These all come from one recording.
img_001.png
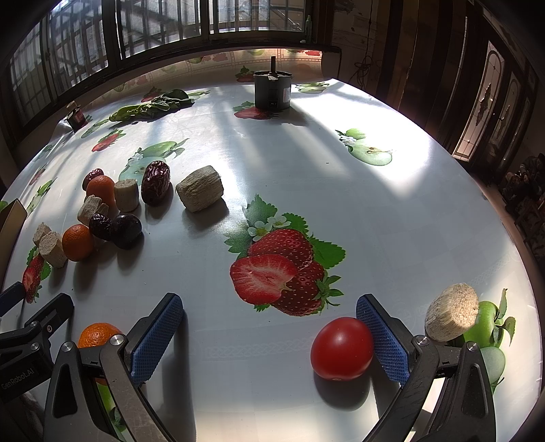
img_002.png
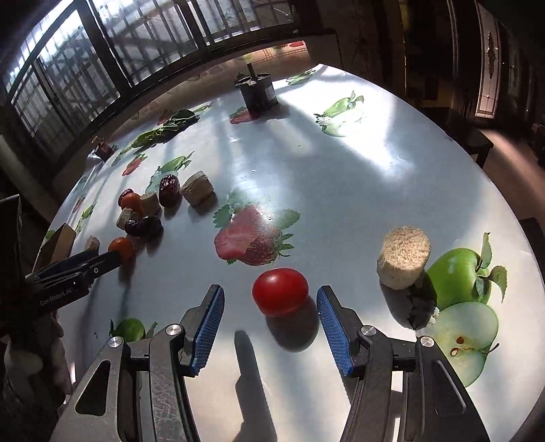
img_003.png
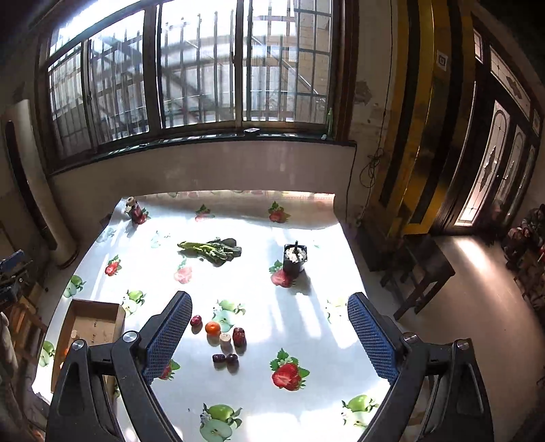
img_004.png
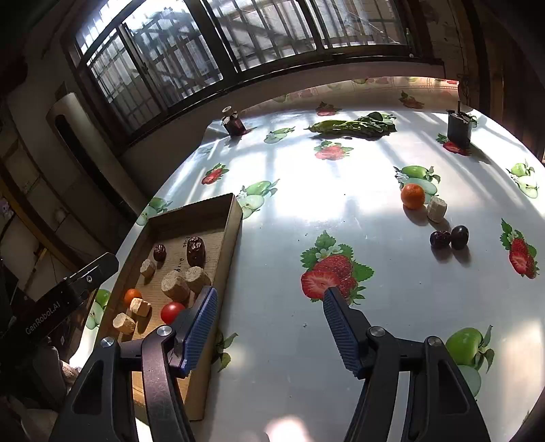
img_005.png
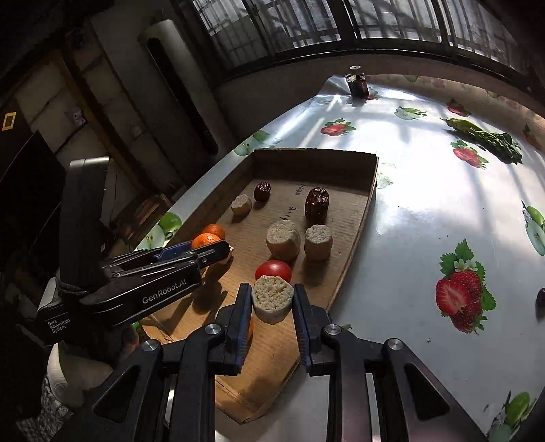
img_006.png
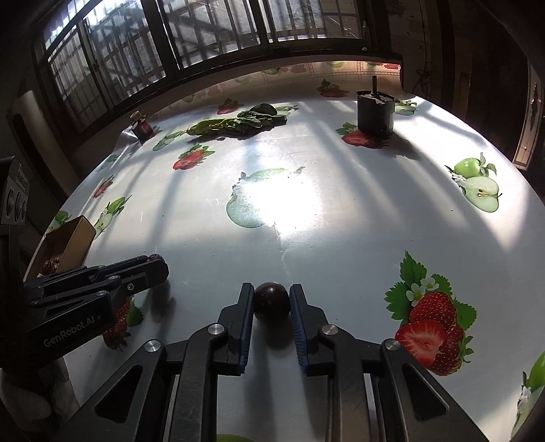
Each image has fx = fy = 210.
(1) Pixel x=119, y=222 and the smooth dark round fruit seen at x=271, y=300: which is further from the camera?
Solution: pixel x=119, y=222
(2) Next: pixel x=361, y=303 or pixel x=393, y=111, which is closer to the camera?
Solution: pixel x=361, y=303
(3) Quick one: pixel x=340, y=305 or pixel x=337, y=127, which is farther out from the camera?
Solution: pixel x=337, y=127
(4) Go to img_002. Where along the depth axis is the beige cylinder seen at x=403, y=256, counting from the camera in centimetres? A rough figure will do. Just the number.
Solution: 9
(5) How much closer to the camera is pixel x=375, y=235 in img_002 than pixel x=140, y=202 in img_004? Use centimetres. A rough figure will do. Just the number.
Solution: 158
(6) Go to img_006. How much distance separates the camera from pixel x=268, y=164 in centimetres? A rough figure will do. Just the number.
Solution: 24
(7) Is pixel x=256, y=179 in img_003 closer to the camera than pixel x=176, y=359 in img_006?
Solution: no
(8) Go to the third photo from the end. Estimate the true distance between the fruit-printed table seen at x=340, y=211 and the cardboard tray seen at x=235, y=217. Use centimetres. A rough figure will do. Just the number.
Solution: 14
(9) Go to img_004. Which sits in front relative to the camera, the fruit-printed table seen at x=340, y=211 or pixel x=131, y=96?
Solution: fruit-printed table seen at x=340, y=211
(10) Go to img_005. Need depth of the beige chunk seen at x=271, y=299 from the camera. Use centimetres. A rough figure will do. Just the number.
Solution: 11
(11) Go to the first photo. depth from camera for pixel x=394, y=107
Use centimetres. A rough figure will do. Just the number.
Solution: 83
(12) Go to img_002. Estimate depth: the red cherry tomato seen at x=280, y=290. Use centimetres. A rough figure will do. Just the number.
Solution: 11
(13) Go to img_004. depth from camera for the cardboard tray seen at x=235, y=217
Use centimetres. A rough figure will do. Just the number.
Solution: 29
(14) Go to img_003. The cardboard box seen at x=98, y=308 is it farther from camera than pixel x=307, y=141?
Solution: no
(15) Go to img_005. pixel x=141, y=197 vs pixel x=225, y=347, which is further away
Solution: pixel x=141, y=197
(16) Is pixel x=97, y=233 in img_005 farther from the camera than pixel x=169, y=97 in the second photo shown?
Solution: no
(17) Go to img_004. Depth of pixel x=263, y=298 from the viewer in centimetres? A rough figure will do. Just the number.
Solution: 21
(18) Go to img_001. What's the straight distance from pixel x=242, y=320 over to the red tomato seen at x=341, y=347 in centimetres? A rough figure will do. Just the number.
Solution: 5
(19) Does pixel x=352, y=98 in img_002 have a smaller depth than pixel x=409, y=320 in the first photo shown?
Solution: no
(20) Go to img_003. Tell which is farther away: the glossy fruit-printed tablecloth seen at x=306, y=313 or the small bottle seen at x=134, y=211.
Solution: small bottle
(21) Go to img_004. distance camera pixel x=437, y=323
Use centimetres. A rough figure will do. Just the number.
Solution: 13
